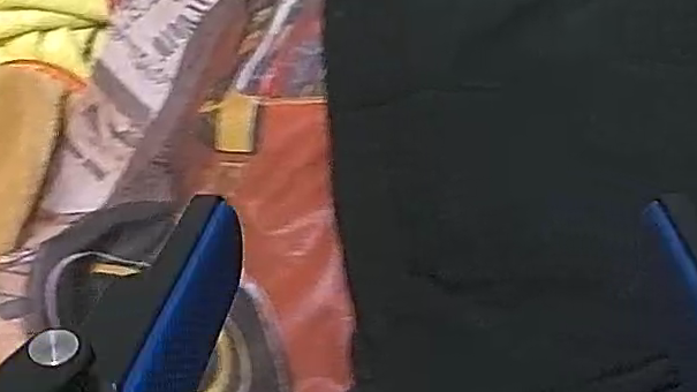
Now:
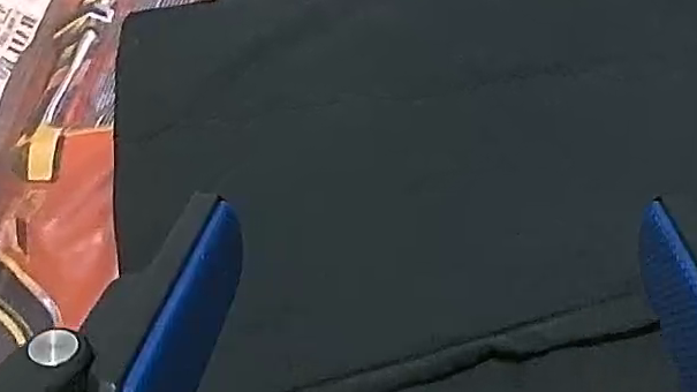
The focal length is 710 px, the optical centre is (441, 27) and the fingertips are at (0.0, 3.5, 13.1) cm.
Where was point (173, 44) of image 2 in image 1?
[389, 15]
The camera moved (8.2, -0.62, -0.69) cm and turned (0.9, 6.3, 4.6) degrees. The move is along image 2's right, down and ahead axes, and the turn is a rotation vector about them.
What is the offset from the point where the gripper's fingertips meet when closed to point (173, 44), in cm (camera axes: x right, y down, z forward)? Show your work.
Same point in image 1: (389, 15)
Lens distortion: too large to triangulate
Depth by eye: about 35.3 cm
Right of the camera: about -14.0 cm
Down from the camera: about 0.9 cm
Offset = (right, down, depth) - fingertips = (-14.0, 0.9, 35.3) - (0.0, 3.5, 13.1) = (-14.0, -2.6, 22.2) cm
If I closed now, would that point be between the fingertips? no
